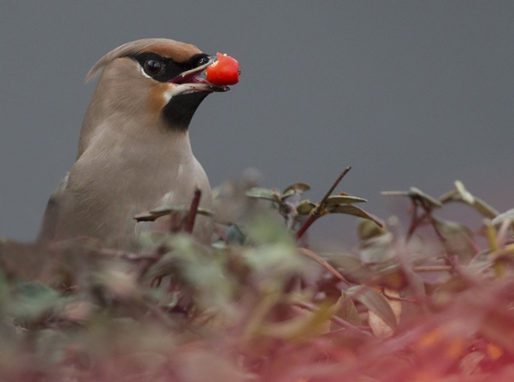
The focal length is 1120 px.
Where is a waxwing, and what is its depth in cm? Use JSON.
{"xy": [134, 144], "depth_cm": 40.4}
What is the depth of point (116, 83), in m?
0.426
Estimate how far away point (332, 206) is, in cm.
29.0
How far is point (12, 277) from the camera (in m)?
0.236
